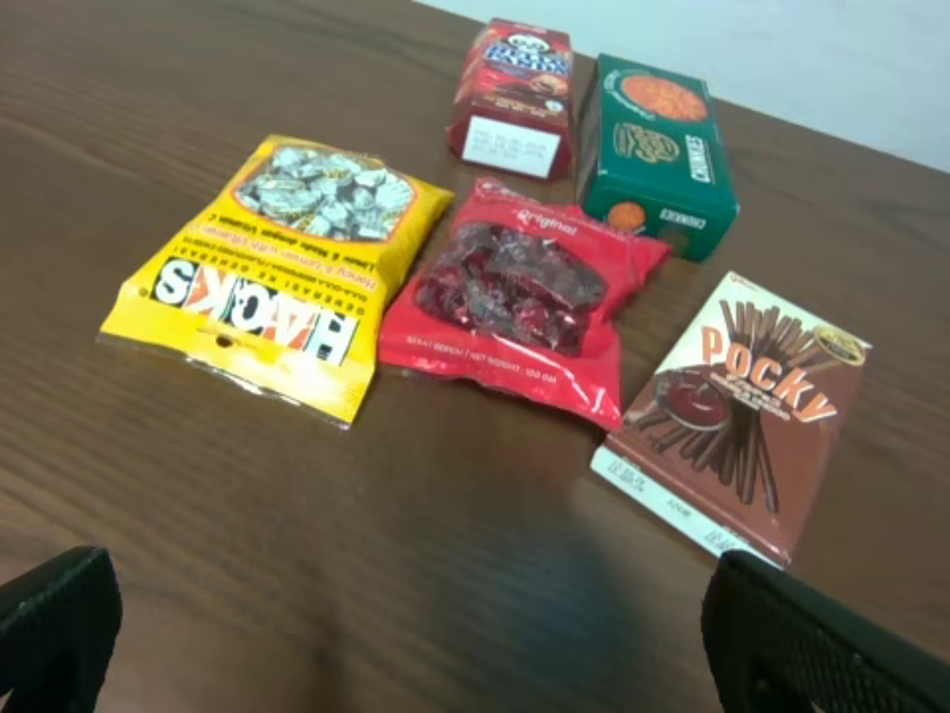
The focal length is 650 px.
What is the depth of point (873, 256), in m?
0.413
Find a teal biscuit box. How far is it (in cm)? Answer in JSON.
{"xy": [654, 175], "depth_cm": 34.9}
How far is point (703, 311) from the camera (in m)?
0.303
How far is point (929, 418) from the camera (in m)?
0.320
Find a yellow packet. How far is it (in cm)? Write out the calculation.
Location: (268, 286)
Opposite edges: (187, 225), (383, 311)
Span in the image = sqrt((383 - 187)^2 + (311 - 225)^2) = 214 px
Physical span ≈ 9.8 cm
Depth = focal length * physical span / span in the image = 650 * 9.8 / 214 = 29.8 cm
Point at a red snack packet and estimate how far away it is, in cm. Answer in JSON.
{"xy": [501, 317], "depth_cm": 27.5}
